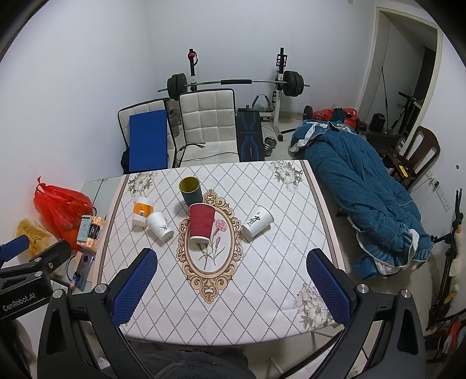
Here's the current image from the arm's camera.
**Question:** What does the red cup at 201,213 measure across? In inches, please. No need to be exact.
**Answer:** The breadth of the red cup at 201,213 is about 3 in.

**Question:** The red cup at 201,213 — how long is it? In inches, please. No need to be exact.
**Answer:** In the real world, the longest dimension of the red cup at 201,213 is about 5 in.

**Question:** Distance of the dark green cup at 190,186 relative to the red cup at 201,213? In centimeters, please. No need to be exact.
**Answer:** distance from the red cup at 201,213 to the dark green cup at 190,186 is roughly 12 cm

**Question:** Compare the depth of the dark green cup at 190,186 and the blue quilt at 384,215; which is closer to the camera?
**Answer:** Checking the dark green cup at 190,186 against the blue quilt at 384,215, the one with less depth is the dark green cup.

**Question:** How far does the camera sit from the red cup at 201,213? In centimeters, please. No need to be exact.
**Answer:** The range from the camera to the red cup at 201,213 is 57 cm.

